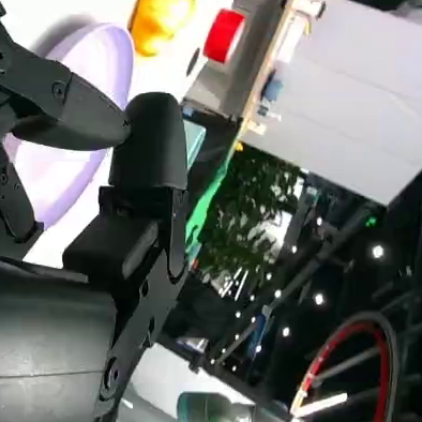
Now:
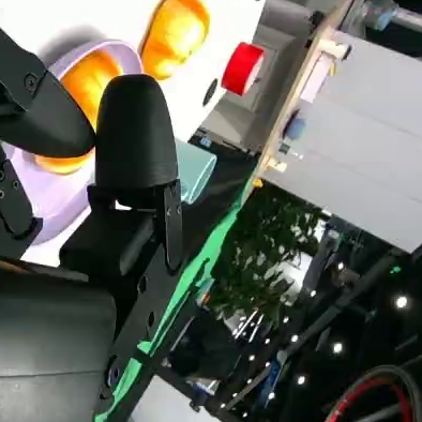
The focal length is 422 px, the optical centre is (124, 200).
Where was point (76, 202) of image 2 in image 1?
[75, 184]
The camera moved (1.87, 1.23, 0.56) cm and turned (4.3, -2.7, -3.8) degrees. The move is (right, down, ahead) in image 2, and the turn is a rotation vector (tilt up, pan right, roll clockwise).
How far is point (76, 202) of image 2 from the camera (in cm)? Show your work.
In image 1: (75, 184)
Lens distortion: small
Without the rotation = (75, 184) rotated by (-4.3, 2.7, 3.8) degrees = (95, 213)
Disparity in x = 95 - 76 = 19 px
Pixels from centre = 95 - 124 = -29 px
Depth = (focal length * move right - pixels from centre * move ahead) / disparity = (422 * 1.87 - (-29) * 0.56) / 19 = (789.14 - (-16.24)) / 19 = 805.38 / 19 = 42.4 cm
